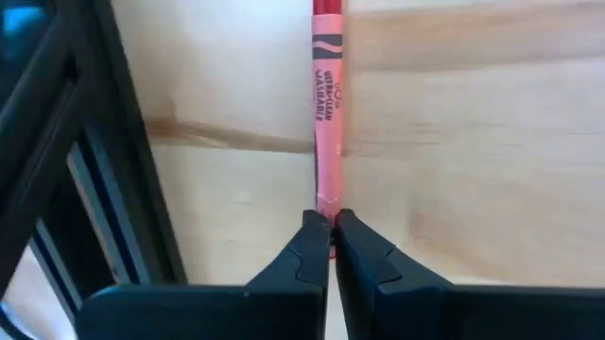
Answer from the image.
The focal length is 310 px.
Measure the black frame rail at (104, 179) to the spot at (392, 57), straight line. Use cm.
10.9 centimeters
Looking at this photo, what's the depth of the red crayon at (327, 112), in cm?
9.2 centimeters
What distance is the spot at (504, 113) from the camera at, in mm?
85 millimeters
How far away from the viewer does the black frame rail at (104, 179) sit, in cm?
11.3 centimeters
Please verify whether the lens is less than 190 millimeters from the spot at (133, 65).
yes
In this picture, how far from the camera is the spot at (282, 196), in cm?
12.1 centimeters
